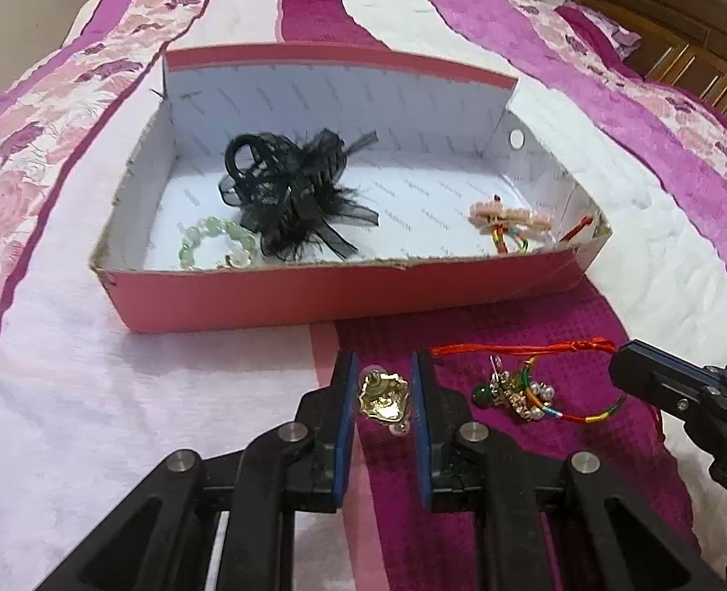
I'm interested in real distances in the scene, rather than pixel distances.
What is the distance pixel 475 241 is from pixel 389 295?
0.094 meters

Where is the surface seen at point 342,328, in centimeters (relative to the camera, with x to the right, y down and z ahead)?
(-1.0, 1.6, 17.4)

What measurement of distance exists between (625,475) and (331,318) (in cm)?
17.5

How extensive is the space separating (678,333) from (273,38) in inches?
26.37

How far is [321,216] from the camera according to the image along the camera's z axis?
0.217 meters

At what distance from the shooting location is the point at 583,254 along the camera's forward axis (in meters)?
0.182

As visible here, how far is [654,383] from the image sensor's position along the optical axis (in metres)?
0.106

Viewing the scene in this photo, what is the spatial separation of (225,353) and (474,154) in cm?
26.7

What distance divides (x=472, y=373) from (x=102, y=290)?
0.648ft

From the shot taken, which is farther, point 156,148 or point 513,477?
point 156,148

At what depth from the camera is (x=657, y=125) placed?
0.574 metres

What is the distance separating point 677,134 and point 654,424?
0.850m

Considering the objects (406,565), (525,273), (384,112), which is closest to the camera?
(406,565)

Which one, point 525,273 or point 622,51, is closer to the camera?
point 525,273

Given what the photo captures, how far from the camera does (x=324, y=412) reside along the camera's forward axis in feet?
0.304

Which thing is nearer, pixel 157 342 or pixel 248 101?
pixel 157 342

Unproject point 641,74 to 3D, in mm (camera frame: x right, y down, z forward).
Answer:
(1071, -838, 904)

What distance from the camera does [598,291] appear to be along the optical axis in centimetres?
21.2

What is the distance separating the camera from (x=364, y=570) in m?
0.110

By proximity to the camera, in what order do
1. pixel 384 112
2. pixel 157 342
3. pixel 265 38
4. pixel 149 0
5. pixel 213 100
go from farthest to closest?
pixel 149 0 > pixel 265 38 > pixel 384 112 > pixel 213 100 > pixel 157 342

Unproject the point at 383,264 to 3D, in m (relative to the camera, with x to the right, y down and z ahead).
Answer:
(0.008, -0.012, 0.141)

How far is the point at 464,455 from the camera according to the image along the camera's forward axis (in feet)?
0.252

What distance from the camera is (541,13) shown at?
981 millimetres
